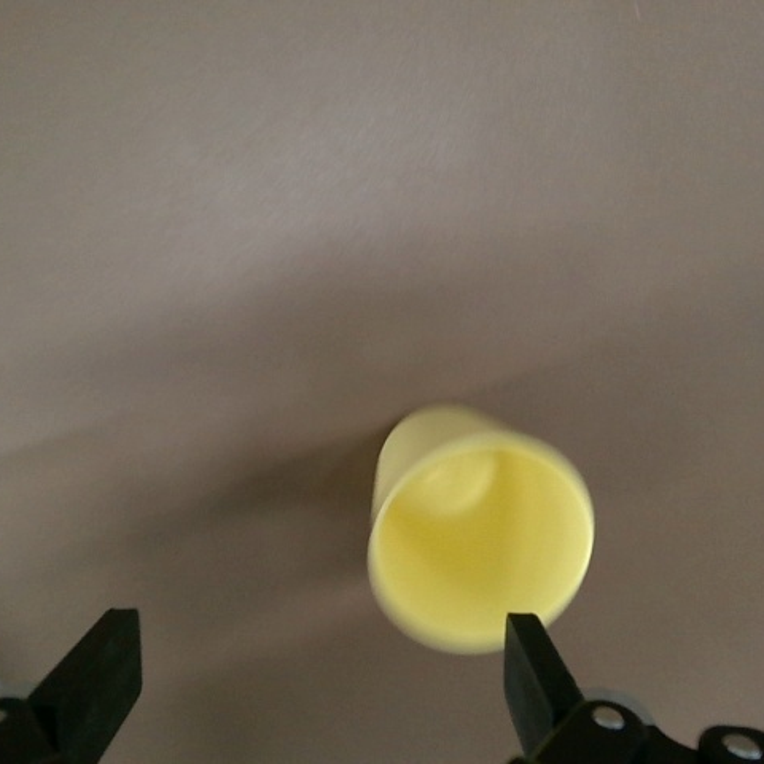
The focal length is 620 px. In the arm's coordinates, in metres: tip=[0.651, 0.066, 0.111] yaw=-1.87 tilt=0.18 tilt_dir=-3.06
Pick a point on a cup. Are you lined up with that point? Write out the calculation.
Cup: pixel (481, 537)
Going straight down, the gripper lands at: (323, 459)
Error right in the image ≈ 0.069 m
Error up in the image ≈ -0.032 m
Image right, in the arm's axes = (cos(yaw), sin(yaw)) = (cos(-1.87), sin(-1.87)) = (-0.295, -0.956)
Image up, in the arm's axes = (-sin(yaw), cos(yaw)) = (0.956, -0.295)
Move = error right * image right + error up * image up = 0.069 * (-0.295, -0.956) + (-0.032) * (0.956, -0.295) = (-0.051, -0.057) m
New position = tip + move = (0.651, 0.066) + (-0.051, -0.057) = (0.600, 0.009) m
Distance to move = sqrt((-0.051)^2 + (-0.057)^2) = 0.076 m
Lined up (within 0.02 m)? 0.076 >= 0.02, so no
